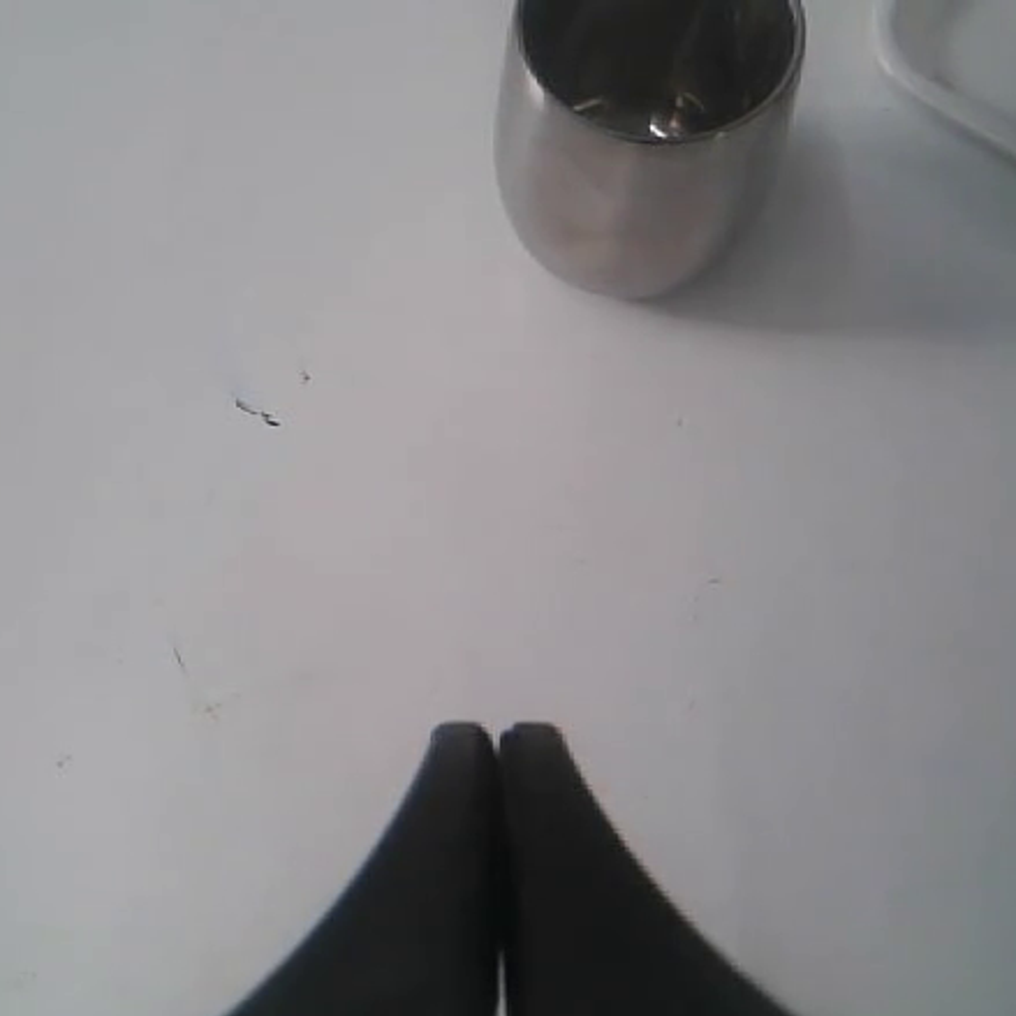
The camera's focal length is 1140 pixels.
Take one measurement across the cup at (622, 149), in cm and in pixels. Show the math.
Real size ≈ 6.8 cm
Endpoints: (496, 149), (781, 149)
Apparent size = 781 - 496 = 285 px
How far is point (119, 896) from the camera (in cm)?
25.8
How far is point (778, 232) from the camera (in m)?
0.331
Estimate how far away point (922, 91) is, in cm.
34.1
